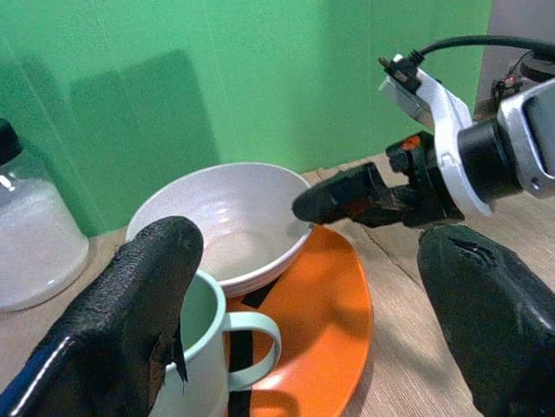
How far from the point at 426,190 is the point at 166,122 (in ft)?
0.946

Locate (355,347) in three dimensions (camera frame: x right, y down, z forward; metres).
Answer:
(0.051, 0.095, 0.240)

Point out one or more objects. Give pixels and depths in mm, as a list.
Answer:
- mug [208, 347]: 178 mm

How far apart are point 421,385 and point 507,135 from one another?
15.9cm

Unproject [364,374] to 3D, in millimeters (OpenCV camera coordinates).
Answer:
(55, 111, 234)

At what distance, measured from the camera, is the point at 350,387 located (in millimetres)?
218

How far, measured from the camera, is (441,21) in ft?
1.362

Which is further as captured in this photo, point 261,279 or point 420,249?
point 261,279

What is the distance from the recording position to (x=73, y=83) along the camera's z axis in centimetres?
33.9

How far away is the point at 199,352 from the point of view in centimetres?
17.2

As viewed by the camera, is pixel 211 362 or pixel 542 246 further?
pixel 542 246

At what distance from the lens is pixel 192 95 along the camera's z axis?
37.8 cm

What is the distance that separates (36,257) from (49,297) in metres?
0.044

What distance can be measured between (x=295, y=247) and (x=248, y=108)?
21.0 cm

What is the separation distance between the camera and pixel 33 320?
0.321 metres

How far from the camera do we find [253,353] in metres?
0.251

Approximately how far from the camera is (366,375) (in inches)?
9.20

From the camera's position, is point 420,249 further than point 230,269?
No
